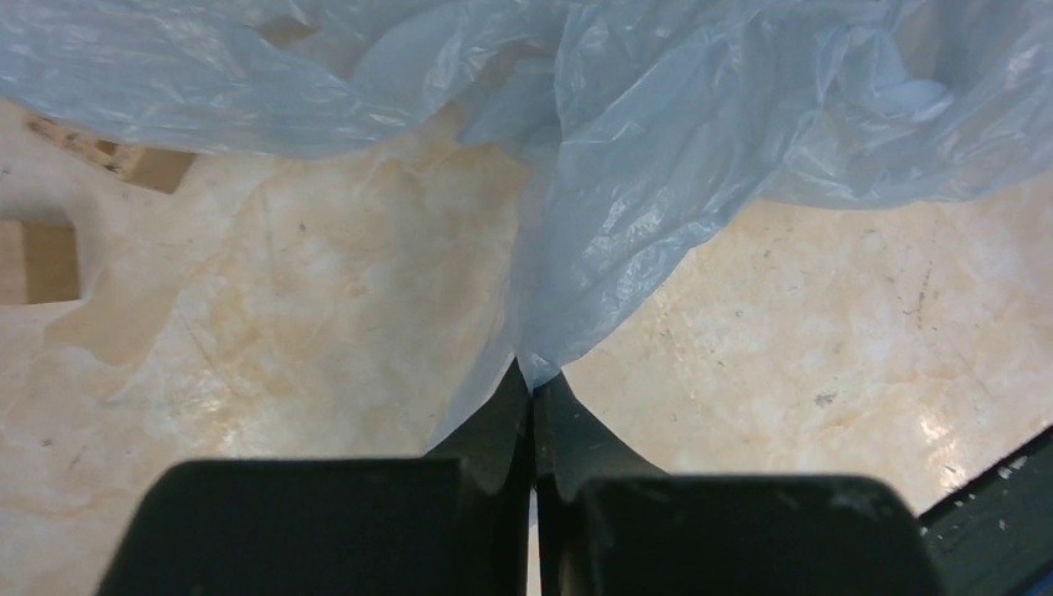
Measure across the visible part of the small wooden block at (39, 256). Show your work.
Real size ≈ 2.4 cm
Endpoints: (39, 224), (39, 303)
Size in pixels = 303 − 224 = 79 px
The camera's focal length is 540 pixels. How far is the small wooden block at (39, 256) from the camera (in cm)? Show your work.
Distance from the camera = focal length × real size / size in pixels = 540 × 2.4 / 79 = 16.4 cm
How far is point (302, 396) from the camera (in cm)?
19.5
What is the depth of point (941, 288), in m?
0.25
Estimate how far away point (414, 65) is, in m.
0.18
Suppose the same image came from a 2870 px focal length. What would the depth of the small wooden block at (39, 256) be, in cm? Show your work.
Distance from the camera = focal length × real size / size in pixels = 2870 × 2.4 / 79 = 87.2 cm
